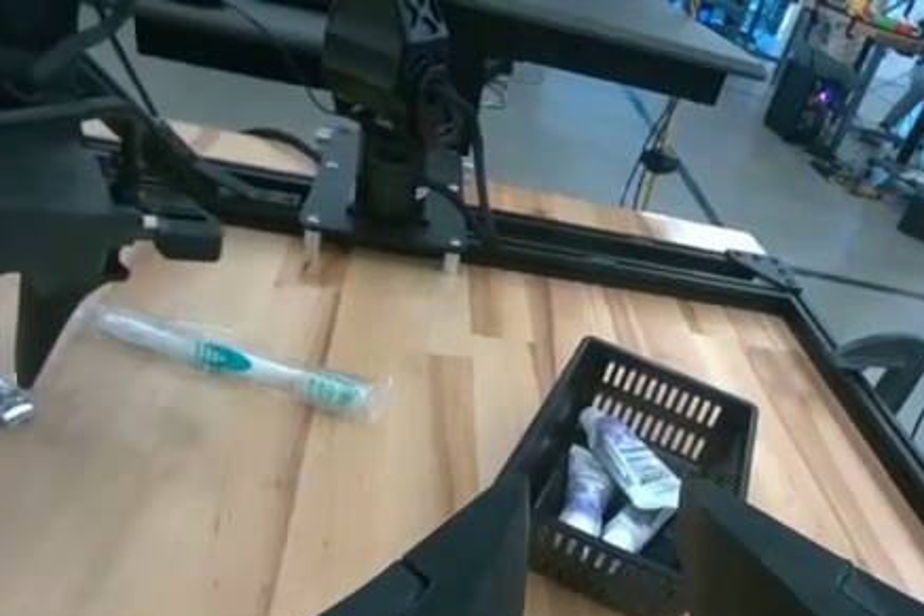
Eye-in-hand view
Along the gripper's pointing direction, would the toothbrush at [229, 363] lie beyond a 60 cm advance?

No

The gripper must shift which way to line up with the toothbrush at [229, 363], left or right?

Left

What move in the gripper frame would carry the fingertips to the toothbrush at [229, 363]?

19.7 cm left, then 7.1 cm down, then 27.6 cm forward

